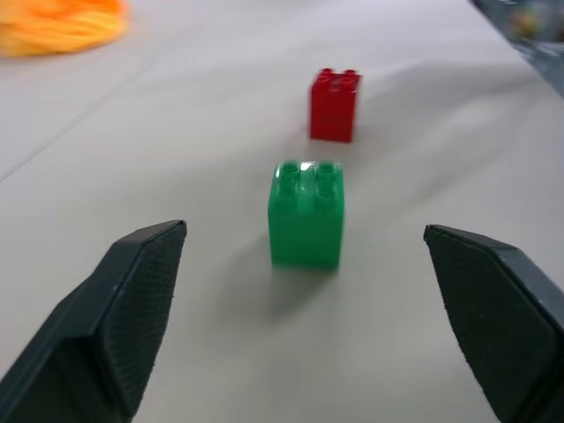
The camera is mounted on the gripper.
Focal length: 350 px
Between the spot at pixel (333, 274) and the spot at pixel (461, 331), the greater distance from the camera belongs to the spot at pixel (333, 274).
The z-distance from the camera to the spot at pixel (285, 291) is 6 inches.
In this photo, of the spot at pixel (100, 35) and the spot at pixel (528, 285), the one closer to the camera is the spot at pixel (528, 285).
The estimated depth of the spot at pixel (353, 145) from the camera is 10 inches.
